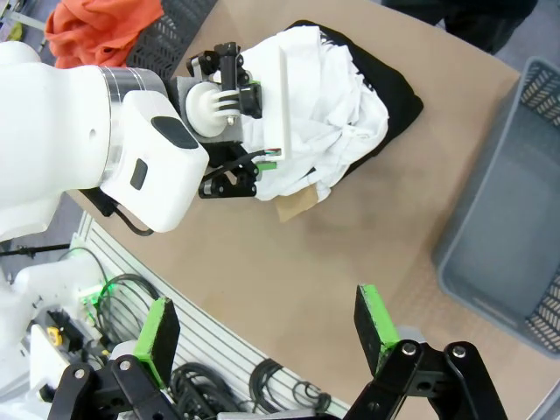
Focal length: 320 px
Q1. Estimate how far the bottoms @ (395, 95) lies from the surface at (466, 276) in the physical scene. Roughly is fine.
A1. 11 in

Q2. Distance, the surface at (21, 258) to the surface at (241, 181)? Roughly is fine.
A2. 113 in

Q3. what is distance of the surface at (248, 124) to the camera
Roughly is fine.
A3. 15 in

